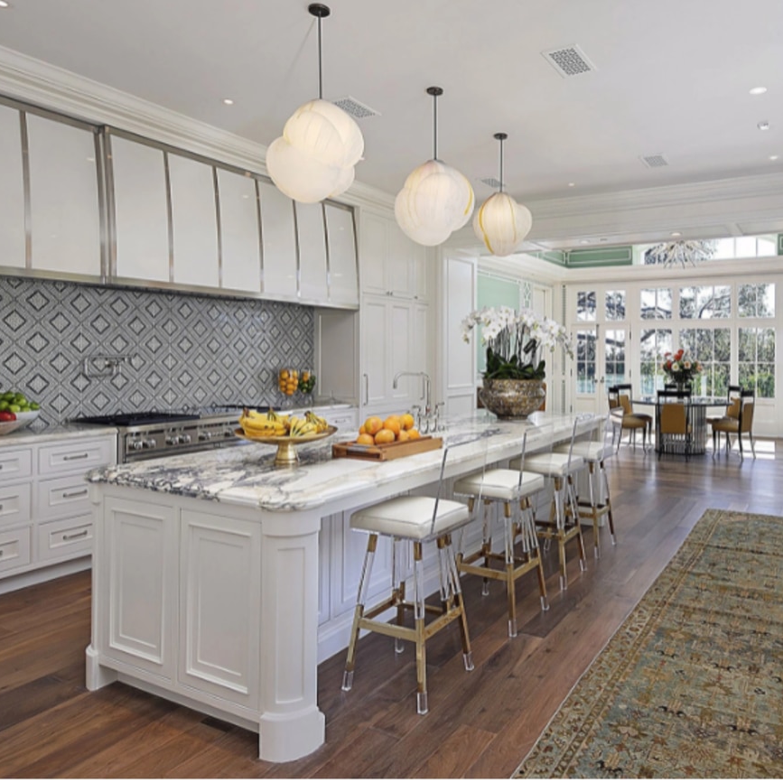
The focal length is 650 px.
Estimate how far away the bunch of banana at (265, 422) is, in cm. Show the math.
Edge pixels: (238, 420), (287, 424)
Real size: about 19.7 cm
Apparent size = sqrt((287 - 238)^2 + (424 - 420)^2) = 49 px
Depth = focal length * real size / apparent size = 650 * 19.7 / 49 = 261.3 cm
